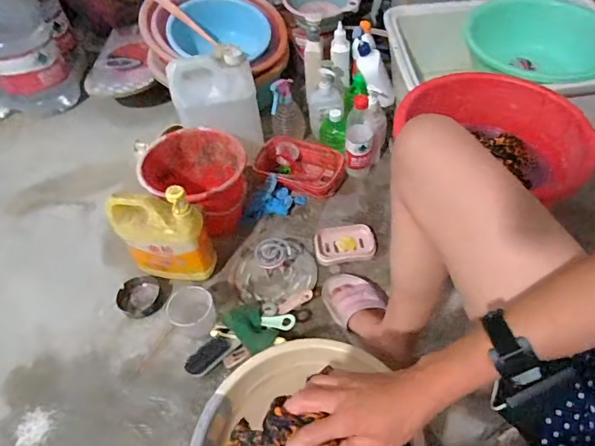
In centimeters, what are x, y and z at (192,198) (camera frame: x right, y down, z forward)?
(-19.0, -4.6, 84.0)

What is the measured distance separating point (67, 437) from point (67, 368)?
113mm

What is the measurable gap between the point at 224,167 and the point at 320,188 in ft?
0.721

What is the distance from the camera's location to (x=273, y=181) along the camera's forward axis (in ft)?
3.345

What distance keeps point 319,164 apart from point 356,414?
76.0 cm

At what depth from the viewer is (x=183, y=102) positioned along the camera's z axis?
0.929m

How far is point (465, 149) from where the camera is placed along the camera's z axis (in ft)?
1.509

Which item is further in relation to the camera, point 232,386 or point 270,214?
point 270,214

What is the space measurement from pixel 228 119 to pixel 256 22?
0.361 m

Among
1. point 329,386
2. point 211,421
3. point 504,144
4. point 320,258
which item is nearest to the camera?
point 329,386

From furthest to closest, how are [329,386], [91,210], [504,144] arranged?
[91,210], [504,144], [329,386]

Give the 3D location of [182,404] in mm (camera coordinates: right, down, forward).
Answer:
(-189, 308, 758)

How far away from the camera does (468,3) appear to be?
110.2 centimetres

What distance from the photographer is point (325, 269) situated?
91.5 cm

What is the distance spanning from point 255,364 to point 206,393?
15.4 centimetres

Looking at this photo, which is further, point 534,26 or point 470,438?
point 534,26

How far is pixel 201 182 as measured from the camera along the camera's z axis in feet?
3.338

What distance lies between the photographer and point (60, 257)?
1.012 metres

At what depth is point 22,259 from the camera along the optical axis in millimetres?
1027

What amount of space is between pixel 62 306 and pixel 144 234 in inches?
10.40

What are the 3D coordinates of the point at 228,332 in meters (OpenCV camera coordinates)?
(-0.120, 0.199, 0.801)

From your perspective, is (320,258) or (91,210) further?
(91,210)

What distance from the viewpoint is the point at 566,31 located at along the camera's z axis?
3.418 feet
